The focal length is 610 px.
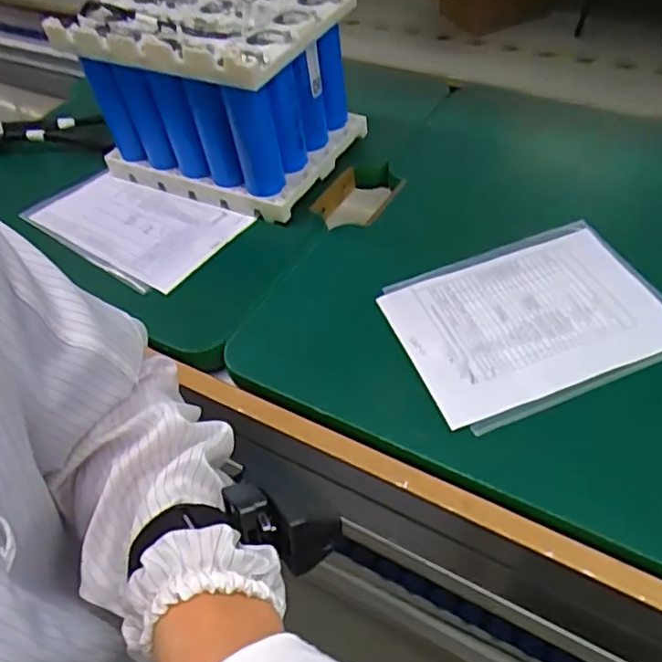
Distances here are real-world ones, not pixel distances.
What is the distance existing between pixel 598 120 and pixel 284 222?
384 millimetres

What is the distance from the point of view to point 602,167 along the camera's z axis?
74.6 centimetres

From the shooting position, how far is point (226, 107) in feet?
1.79

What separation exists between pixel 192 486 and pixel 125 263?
1.083 ft

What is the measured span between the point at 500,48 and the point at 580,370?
1913 mm

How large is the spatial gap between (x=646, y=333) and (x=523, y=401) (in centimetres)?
11.4

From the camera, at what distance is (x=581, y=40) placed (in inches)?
72.45

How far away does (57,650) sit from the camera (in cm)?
25.7

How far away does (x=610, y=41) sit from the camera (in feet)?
5.92

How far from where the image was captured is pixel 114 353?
345 millimetres

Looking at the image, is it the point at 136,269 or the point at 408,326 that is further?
the point at 136,269

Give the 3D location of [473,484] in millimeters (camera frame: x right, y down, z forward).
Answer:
(98, 105, 403)

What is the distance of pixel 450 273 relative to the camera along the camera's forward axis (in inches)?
20.73

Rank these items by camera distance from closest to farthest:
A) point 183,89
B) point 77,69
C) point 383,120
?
1. point 183,89
2. point 383,120
3. point 77,69

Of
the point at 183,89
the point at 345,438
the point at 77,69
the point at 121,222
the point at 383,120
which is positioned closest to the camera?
the point at 345,438

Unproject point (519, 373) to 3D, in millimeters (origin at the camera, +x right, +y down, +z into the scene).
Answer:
(144, 33, 457)

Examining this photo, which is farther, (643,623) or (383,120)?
(383,120)

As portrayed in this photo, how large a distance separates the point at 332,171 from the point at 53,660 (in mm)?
511

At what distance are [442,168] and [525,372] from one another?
0.46 m

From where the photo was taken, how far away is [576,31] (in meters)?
1.83

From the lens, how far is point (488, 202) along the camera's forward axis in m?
0.88

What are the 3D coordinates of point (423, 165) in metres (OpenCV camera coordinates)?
(0.127, -0.225, 0.844)

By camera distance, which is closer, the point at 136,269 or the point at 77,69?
the point at 136,269
